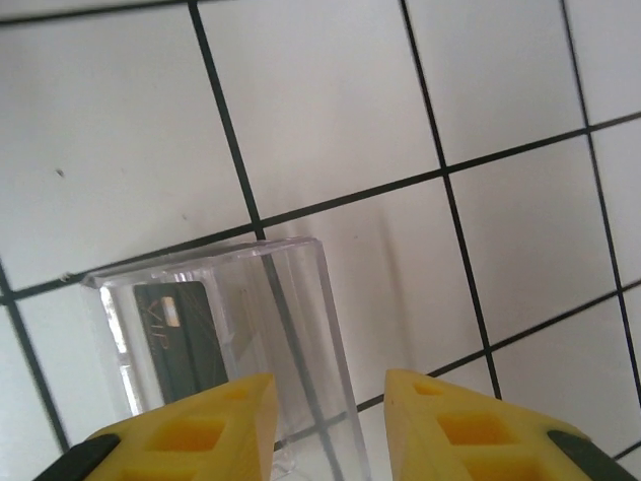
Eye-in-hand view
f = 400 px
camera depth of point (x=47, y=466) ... 15.8 centimeters
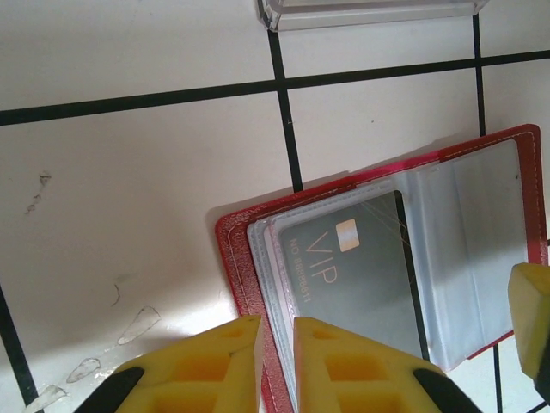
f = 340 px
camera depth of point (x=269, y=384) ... 12.7 centimeters
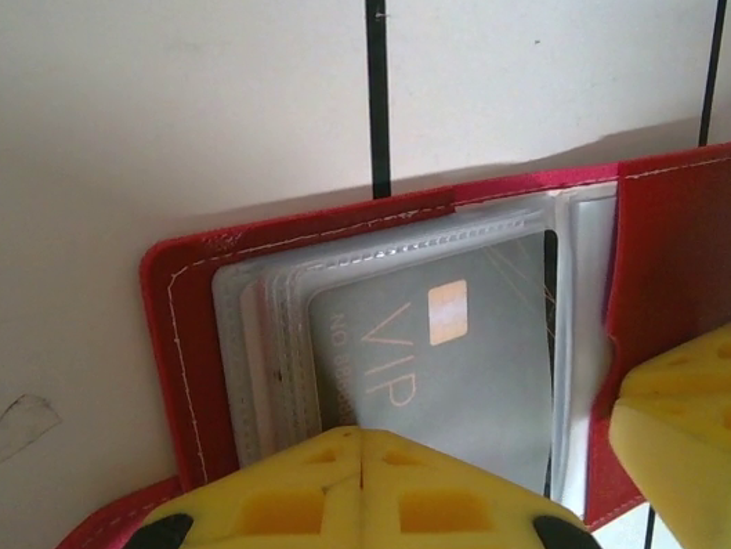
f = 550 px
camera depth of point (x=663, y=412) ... 12.3 centimeters
